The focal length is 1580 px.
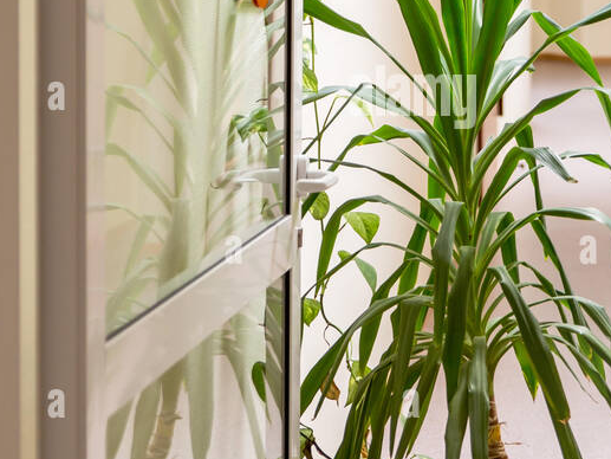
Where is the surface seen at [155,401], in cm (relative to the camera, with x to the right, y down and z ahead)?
(-17, 20, 186)

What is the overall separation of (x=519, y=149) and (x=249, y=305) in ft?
2.14

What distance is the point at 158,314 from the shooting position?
1.83 m

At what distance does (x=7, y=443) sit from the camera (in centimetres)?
152

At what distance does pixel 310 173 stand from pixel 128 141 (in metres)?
0.93

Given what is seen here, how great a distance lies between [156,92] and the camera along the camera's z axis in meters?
1.87

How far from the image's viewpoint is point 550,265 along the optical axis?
6885 millimetres

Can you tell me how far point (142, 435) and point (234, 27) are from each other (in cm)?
68

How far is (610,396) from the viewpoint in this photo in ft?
8.34

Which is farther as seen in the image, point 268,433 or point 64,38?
point 268,433

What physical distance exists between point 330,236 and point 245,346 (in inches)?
21.4

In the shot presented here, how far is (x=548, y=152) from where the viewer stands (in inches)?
106

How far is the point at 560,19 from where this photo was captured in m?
16.9

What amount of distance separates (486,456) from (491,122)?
6.49 metres

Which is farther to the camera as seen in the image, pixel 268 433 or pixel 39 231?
pixel 268 433

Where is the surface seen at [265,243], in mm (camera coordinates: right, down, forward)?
(-58, 20, 2329)

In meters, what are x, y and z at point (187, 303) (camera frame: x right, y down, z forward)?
(-0.14, 0.09, 1.94)

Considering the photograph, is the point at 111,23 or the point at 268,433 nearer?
the point at 111,23

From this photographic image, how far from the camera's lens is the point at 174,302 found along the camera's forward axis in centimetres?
189

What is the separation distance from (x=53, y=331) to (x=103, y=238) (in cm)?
12

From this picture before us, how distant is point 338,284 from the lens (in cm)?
427
